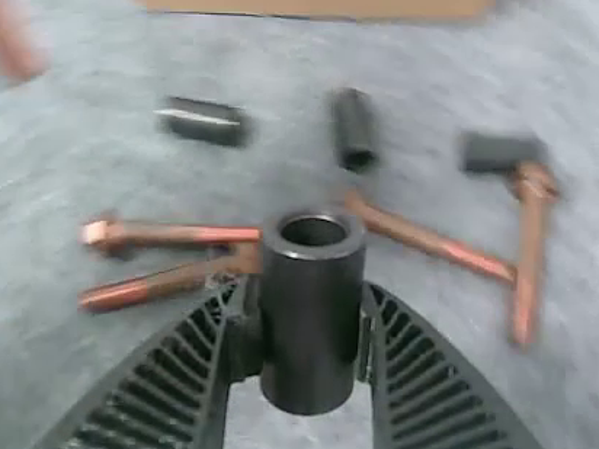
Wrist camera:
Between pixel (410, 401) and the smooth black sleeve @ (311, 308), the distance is 2.8 cm.
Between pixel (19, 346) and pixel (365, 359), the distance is 18.8 cm.
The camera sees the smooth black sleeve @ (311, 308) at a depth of 12.0 cm.
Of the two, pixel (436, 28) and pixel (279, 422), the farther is pixel (436, 28).
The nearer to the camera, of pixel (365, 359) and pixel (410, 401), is pixel (410, 401).
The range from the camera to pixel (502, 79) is 31.3 cm.
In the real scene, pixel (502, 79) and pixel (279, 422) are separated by 19.1 cm, point to point.
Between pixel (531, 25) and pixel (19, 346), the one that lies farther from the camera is pixel (531, 25).
